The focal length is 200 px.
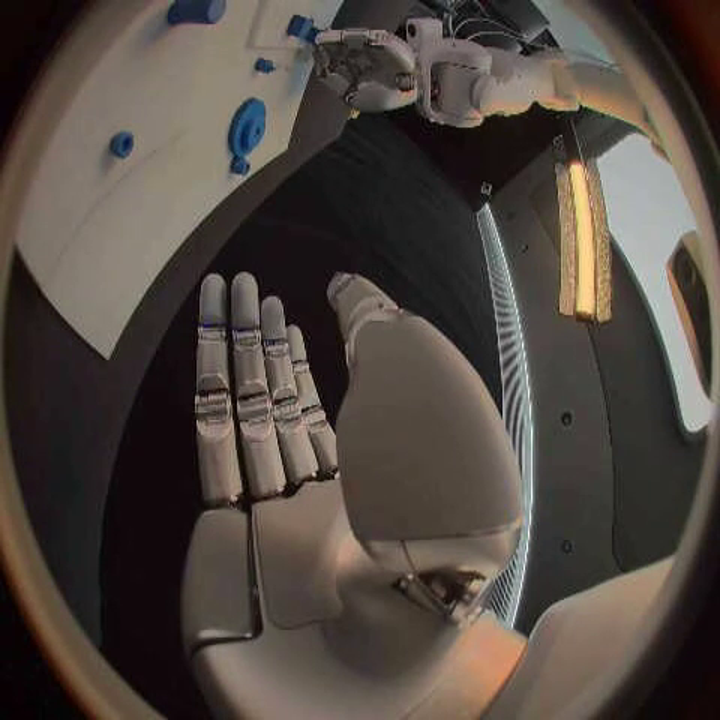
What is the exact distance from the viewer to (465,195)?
2.210 metres

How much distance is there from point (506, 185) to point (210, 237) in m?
3.352

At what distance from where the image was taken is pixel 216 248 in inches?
10.96

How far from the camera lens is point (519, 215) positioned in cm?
161.7

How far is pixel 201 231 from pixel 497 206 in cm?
308.1

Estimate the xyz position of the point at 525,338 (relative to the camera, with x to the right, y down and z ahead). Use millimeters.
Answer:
(1352, -137, 1254)

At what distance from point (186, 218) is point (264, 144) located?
0.518 ft

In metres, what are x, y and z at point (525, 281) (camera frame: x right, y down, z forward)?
(1.550, -0.570, 1.387)

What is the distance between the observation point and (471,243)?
5.588 ft

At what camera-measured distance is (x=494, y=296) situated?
1.623m

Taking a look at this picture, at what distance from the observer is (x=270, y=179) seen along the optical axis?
0.334 metres

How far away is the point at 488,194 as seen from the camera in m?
2.099

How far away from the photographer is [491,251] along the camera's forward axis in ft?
6.000

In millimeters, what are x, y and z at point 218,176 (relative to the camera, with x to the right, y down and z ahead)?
(-165, -178, 173)

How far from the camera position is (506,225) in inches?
68.92
